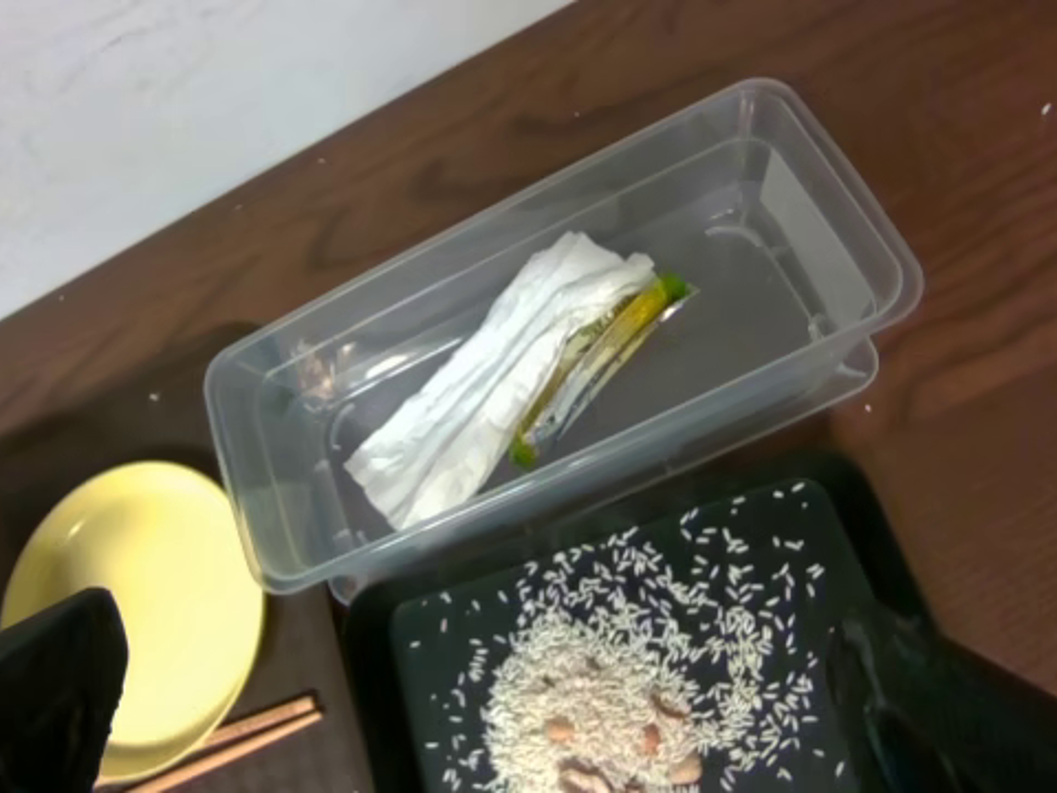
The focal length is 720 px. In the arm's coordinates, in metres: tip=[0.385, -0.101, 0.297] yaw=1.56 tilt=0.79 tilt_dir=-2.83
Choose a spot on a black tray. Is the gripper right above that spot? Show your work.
Black tray: pixel (432, 642)
Going straight down, the gripper lands at: (646, 635)
Gap right in the picture ≈ -0.116 m
Gap up in the picture ≈ -0.005 m
Picture right, in the arm's axes = (cos(yaw), sin(yaw)) = (cos(1.56), sin(1.56)) = (0.011, 1.000)
Picture up, in the arm's axes = (-sin(yaw), cos(yaw)) = (-1.000, 0.011)
Move = gap right * picture right + gap up * picture up = -0.116 * (0.011, 1.000) + (-0.005) * (-1.000, 0.011) = (0.004, -0.116) m
Target = tip + move = (0.385, -0.101) + (0.004, -0.116) = (0.389, -0.217) m
Distance to move = sqrt(0.004^2 + (-0.116)^2) = 0.116 m
Lined up (within 0.02 m)? 0.116 >= 0.02, so no
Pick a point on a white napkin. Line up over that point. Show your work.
White napkin: pixel (474, 384)
Going straight down, the gripper lands at: (646, 635)
Gap right in the picture ≈ -0.085 m
Gap up in the picture ≈ 0.137 m
Picture right, in the arm's axes = (cos(yaw), sin(yaw)) = (cos(1.56), sin(1.56)) = (0.011, 1.000)
Picture up, in the arm's axes = (-sin(yaw), cos(yaw)) = (-1.000, 0.011)
Move = gap right * picture right + gap up * picture up = -0.085 * (0.011, 1.000) + 0.137 * (-1.000, 0.011) = (-0.138, -0.083) m
Target = tip + move = (0.385, -0.101) + (-0.138, -0.083) = (0.247, -0.184) m
Distance to move = sqrt((-0.138)^2 + (-0.083)^2) = 0.161 m
Already lined up (within 0.02 m)? 0.161 >= 0.02, so no
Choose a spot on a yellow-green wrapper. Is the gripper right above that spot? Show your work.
Yellow-green wrapper: pixel (604, 349)
Going straight down, the gripper lands at: (646, 635)
Gap right in the picture ≈ -0.010 m
Gap up in the picture ≈ 0.148 m
Picture right, in the arm's axes = (cos(yaw), sin(yaw)) = (cos(1.56), sin(1.56)) = (0.011, 1.000)
Picture up, in the arm's axes = (-sin(yaw), cos(yaw)) = (-1.000, 0.011)
Move = gap right * picture right + gap up * picture up = -0.010 * (0.011, 1.000) + 0.148 * (-1.000, 0.011) = (-0.148, -0.008) m
Target = tip + move = (0.385, -0.101) + (-0.148, -0.008) = (0.237, -0.109) m
Distance to move = sqrt((-0.148)^2 + (-0.008)^2) = 0.148 m
Lined up (within 0.02 m)? 0.148 >= 0.02, so no
